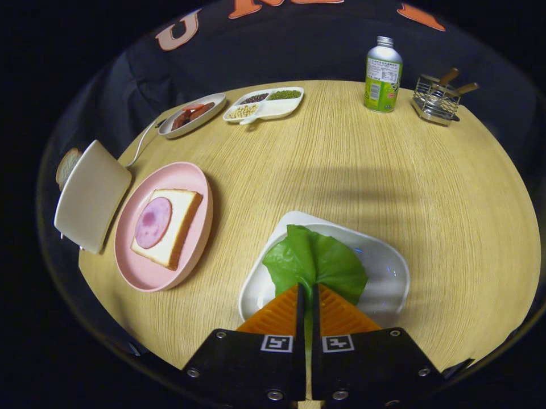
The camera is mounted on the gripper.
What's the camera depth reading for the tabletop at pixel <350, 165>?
21.6 centimetres

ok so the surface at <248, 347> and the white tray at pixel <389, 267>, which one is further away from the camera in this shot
the white tray at pixel <389, 267>

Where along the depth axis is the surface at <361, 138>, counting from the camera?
23.7 centimetres

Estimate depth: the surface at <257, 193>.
22.7 centimetres

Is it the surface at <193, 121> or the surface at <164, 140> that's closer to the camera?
the surface at <193, 121>

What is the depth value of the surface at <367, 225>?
16.9 centimetres

